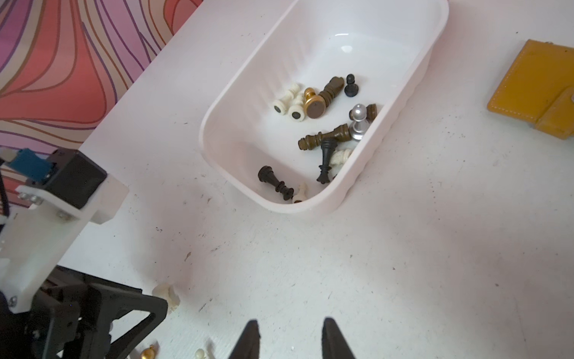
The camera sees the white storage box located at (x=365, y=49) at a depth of 32.2cm.
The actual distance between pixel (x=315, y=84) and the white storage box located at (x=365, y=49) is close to 7.3cm.
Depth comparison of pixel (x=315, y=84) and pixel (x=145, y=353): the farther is pixel (x=315, y=84).
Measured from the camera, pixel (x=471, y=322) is 18.4cm away.
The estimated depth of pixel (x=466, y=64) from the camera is 26.8cm.
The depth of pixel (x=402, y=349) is 19.1cm.
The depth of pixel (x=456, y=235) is 20.9cm.
